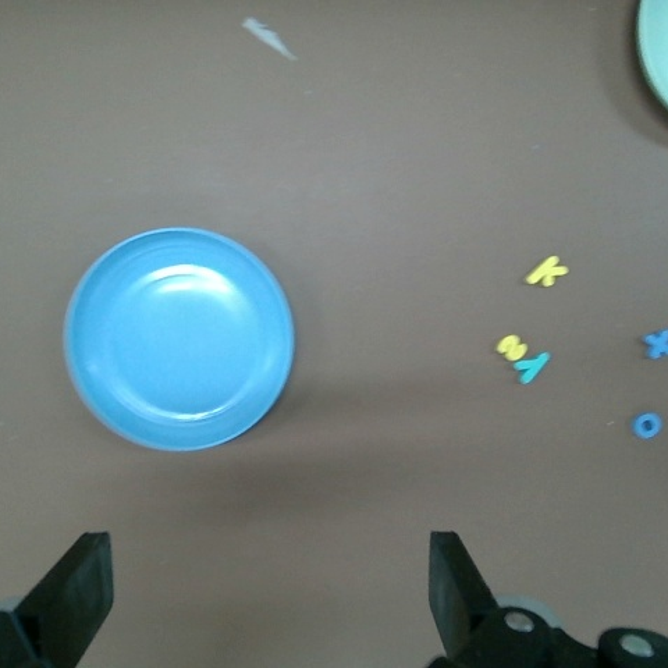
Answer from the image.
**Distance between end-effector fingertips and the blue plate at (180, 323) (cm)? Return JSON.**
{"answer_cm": 35.2}

